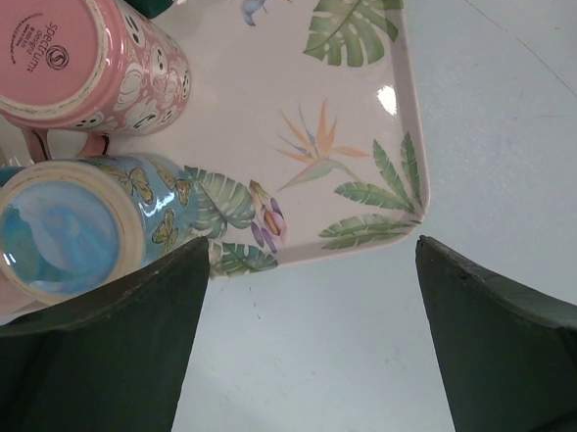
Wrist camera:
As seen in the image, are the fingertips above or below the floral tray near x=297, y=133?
In the image, the fingertips are below the floral tray near x=297, y=133.
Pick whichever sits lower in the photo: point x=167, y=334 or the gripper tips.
Point x=167, y=334 is lower in the photo.
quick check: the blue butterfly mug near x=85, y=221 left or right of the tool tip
The blue butterfly mug near x=85, y=221? left.
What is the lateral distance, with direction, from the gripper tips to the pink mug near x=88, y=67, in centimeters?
Probably 11.3 cm left.
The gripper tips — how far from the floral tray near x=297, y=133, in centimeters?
It measures 18.1 cm.
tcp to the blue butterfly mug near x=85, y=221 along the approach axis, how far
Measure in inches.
Approximately 1.5 in.
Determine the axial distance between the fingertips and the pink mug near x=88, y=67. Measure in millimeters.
About 91 mm, forward only.
